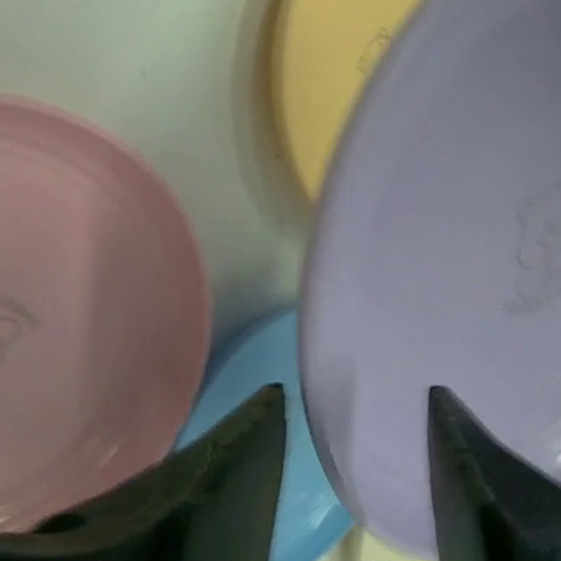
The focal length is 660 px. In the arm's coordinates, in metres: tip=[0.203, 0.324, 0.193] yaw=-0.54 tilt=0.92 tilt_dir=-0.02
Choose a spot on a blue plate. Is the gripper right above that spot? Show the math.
Blue plate: at (313, 519)
Where the gripper would land: (335, 387)
Error right in the image ≈ 0.138 m (measured parallel to the ground, though from here the point appears left of the landing spot)
Error up in the image ≈ -0.252 m
Image right, in the arm's axes = (cos(yaw), sin(yaw)) = (cos(-0.54), sin(-0.54)) = (0.858, -0.514)
Image up, in the arm's axes = (-sin(yaw), cos(yaw)) = (0.514, 0.858)
Move = error right × image right + error up × image up = 0.138 × (0.858, -0.514) + (-0.252) × (0.514, 0.858) = (-0.011, -0.287) m
Goal = tip + move = (0.203, 0.324) + (-0.011, -0.287) = (0.192, 0.037) m
Length of the move = √((-0.011)² + (-0.287)²) = 0.287 m
Lined up (within 0.02 m)? 0.287 ≥ 0.02, so no
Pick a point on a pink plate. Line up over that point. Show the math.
Pink plate: at (19, 302)
Where the gripper would land: (335, 387)
Error right in the image ≈ -0.008 m
Error up in the image ≈ -0.031 m (measured parallel to the ground, though from here the point appears above the landing spot)
Image right, in the arm's axes = (cos(yaw), sin(yaw)) = (cos(-0.54), sin(-0.54)) = (0.858, -0.514)
Image up, in the arm's axes = (-sin(yaw), cos(yaw)) = (0.514, 0.858)
Move = error right × image right + error up × image up = -0.008 × (0.858, -0.514) + (-0.031) × (0.514, 0.858) = (-0.023, -0.022) m
Goal = tip + move = (0.203, 0.324) + (-0.023, -0.022) = (0.180, 0.302) m
Length of the move = √((-0.023)² + (-0.022)²) = 0.032 m
Lined up to begin with (within 0.02 m)? 0.032 ≥ 0.02, so no
